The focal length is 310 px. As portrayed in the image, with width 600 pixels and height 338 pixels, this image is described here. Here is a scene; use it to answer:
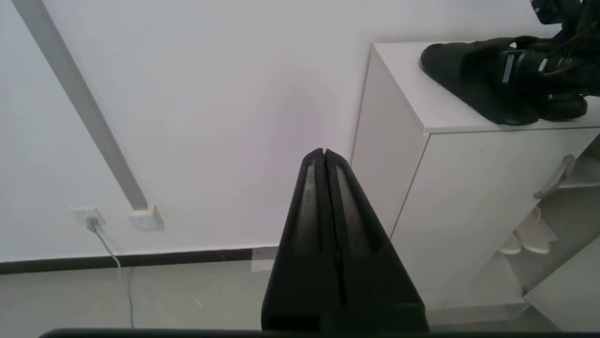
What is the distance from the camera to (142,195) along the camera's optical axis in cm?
77.4

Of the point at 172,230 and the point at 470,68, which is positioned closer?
the point at 470,68

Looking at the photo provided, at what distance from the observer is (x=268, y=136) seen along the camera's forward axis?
2.234 ft

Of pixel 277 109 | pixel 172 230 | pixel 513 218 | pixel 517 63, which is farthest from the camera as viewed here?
pixel 172 230

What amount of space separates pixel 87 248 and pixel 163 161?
0.459 meters

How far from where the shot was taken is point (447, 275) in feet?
2.163

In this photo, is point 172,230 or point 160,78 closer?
point 160,78

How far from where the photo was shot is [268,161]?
0.734 meters

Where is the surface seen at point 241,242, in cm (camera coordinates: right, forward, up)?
(-17.0, 96.5, -21.9)

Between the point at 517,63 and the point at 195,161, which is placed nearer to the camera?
the point at 517,63

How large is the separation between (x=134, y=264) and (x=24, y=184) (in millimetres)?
393

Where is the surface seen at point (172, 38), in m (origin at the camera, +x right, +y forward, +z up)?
(-0.212, 0.523, 0.233)

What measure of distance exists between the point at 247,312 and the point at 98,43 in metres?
0.781

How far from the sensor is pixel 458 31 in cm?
56.2

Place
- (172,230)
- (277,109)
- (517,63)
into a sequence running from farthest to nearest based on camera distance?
(172,230) > (277,109) > (517,63)

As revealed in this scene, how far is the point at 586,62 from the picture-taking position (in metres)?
0.307

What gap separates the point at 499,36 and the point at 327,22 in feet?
1.121

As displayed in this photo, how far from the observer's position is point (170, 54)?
54.0 cm

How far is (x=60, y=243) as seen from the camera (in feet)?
2.913

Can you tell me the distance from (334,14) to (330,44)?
51 mm

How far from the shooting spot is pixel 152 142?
2.177 feet

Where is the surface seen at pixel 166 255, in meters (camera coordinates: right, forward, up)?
(-0.407, 0.962, -0.260)

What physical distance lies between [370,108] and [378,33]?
13.4cm
